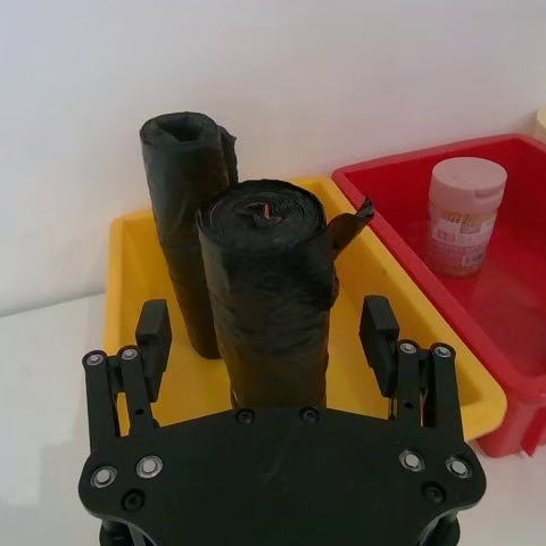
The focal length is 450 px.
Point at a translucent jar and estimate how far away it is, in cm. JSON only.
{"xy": [466, 184], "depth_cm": 31.4}
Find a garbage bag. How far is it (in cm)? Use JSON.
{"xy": [189, 154], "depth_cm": 21.7}
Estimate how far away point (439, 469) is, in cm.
10.0
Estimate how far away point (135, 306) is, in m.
0.305
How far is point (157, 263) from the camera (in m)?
0.355
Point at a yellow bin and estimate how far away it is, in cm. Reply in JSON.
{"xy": [193, 391], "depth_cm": 29.9}
